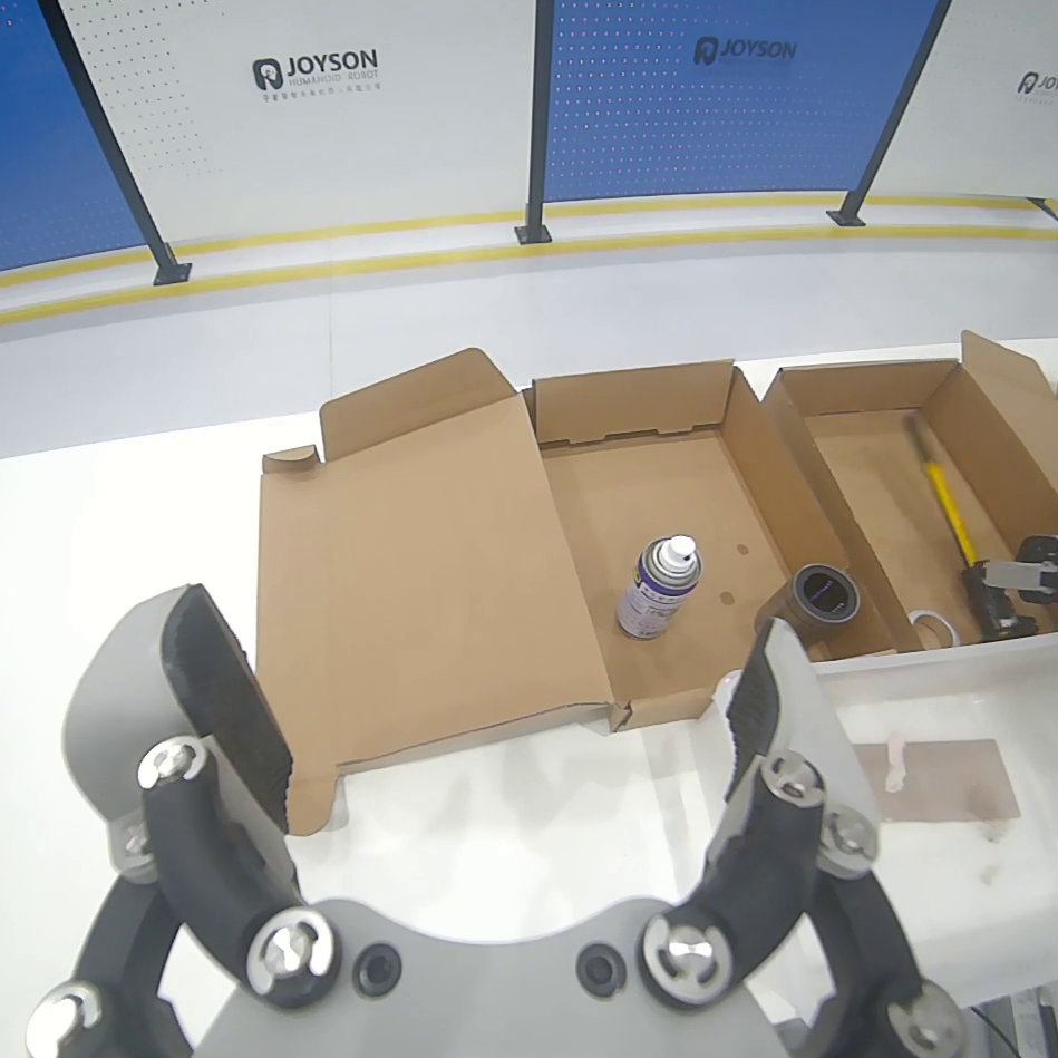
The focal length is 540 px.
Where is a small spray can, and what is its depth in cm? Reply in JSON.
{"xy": [670, 568], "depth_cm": 36.6}
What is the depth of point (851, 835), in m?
0.08
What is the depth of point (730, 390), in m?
0.53
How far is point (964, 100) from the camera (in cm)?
187.3
